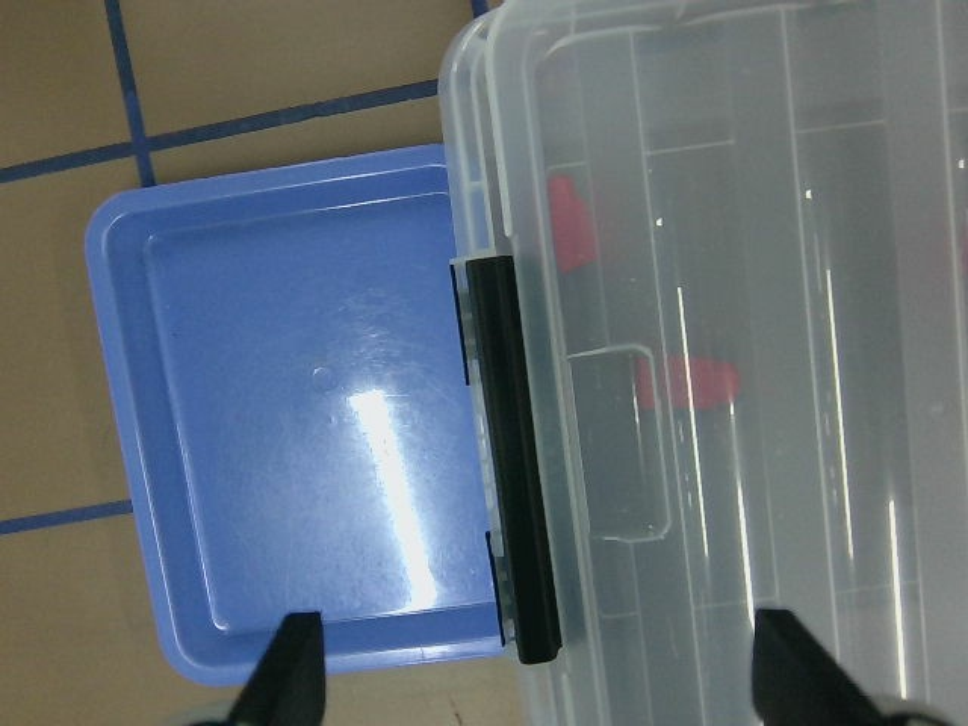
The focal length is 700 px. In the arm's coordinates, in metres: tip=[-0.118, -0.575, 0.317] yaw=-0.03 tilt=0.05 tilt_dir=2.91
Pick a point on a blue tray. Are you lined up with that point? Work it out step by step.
Blue tray: at (277, 321)
Spot straight below the gripper: (532, 467)
Gap right in the picture ≈ -0.170 m
Gap up in the picture ≈ 0.058 m
Picture right, in the arm's axes = (cos(yaw), sin(yaw)) = (cos(-0.03), sin(-0.03)) = (1.000, -0.030)
Picture up, in the arm's axes = (-sin(yaw), cos(yaw)) = (0.030, 1.000)
Move = gap right × picture right + gap up × picture up = -0.170 × (1.000, -0.030) + 0.058 × (0.030, 1.000) = (-0.168, 0.063) m
New position = tip + move = (-0.118, -0.575) + (-0.168, 0.063) = (-0.286, -0.512) m
Distance to move = √((-0.168)² + 0.063²) = 0.179 m
Lined up (within 0.02 m)? 0.179 ≥ 0.02, so no
